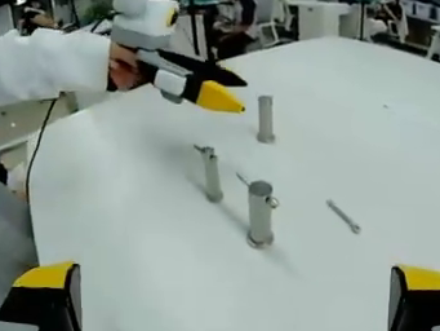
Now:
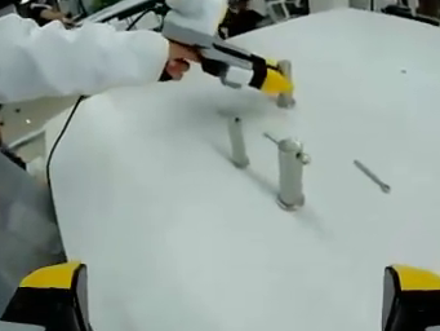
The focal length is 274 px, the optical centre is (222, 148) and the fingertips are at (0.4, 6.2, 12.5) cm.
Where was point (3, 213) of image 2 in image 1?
out of view
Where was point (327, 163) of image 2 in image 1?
[299, 202]
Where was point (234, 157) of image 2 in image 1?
[208, 189]
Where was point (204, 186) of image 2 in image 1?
[177, 218]
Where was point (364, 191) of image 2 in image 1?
[335, 232]
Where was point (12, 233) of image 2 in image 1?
out of view
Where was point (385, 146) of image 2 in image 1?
[360, 185]
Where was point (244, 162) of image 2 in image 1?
[218, 195]
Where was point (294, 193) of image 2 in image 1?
[264, 231]
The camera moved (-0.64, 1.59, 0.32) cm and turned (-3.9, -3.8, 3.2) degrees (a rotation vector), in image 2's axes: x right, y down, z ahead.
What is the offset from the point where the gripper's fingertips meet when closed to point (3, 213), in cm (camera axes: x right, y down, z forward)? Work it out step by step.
Same point in image 1: out of view, so can't triangulate
Estimated depth ≈ 22.5 cm
Right of the camera ≈ -24.3 cm
Down from the camera ≈ 7.3 cm
Offset = (right, down, depth) - fingertips = (-24.3, 7.3, 22.5) - (0.4, 6.2, 12.5) = (-24.7, 1.1, 10.0) cm
If I closed now, would that point be between the fingertips? no
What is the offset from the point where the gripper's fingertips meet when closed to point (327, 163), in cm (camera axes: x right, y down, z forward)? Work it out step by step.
Same point in image 1: (299, 202)
Lens distortion: small
Without the rotation = (299, 202) rotated by (3.9, 3.8, -3.2) degrees = (321, 179)
Shift in y = 179 - 163 = 16 px
Pixels from centre = 179 - 148 = 31 px
Depth = (focal length · move down - pixels from centre · move ahead) / shift = (274 · 1.59 - 31 · 0.32) / 16 = (435.66 - 9.92) / 16 = 425.74 / 16 = 26.6 cm
Right of the camera ≈ 10.8 cm
Down from the camera ≈ 1.6 cm
Offset = (right, down, depth) - fingertips = (10.8, 1.6, 26.6) - (0.4, 6.2, 12.5) = (10.4, -4.6, 14.1) cm
If I closed now, would that point be between the fingertips? no
